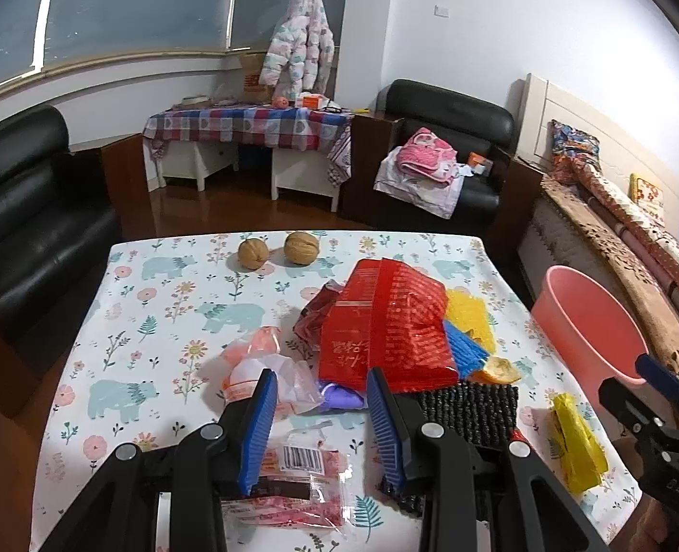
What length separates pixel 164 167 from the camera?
1645mm

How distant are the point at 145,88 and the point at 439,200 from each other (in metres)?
1.819

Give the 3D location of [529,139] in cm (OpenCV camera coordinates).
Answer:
(118.3, -87.7, 142.4)

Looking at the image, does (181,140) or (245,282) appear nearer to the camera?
(245,282)

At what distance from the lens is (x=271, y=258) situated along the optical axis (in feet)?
1.077

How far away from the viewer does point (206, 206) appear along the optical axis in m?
1.539

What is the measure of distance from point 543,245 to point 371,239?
1.074 meters

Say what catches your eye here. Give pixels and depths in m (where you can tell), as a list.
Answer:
- clear barcoded wrapper [298, 462]
- black foam net [471, 409]
- floral table [173, 313]: 0.246 m
- red bag [384, 332]: 0.181 m
- pink-white plastic bag [260, 361]: 0.178 m

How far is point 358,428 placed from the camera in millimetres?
188

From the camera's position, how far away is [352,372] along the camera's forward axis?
18.9 centimetres

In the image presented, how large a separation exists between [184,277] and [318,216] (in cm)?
127.3

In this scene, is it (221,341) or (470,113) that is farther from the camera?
(470,113)

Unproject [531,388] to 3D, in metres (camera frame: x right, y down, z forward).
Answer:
(0.189, 0.104, 0.229)

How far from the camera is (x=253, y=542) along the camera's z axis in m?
0.112

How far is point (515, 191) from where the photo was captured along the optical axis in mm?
1135

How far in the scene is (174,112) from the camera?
4.553ft

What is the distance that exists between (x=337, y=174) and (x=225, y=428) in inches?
54.65

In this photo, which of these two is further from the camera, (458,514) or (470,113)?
(470,113)
